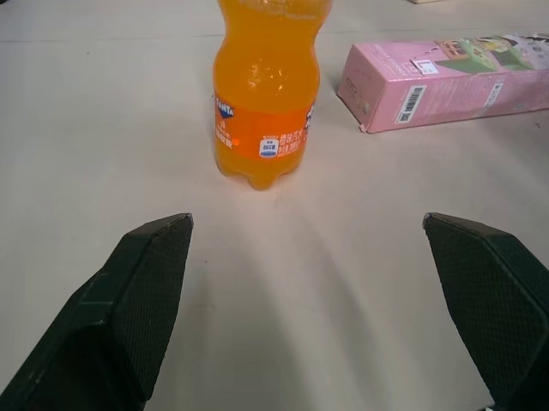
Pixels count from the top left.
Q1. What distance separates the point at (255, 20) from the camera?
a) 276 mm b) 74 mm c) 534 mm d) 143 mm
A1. d

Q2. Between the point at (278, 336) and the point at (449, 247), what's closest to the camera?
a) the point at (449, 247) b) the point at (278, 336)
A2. a

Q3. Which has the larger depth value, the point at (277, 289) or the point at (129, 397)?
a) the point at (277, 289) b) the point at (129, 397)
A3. a

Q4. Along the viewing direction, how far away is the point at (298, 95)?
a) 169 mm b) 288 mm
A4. a

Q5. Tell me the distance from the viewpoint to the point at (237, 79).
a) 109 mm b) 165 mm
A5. b

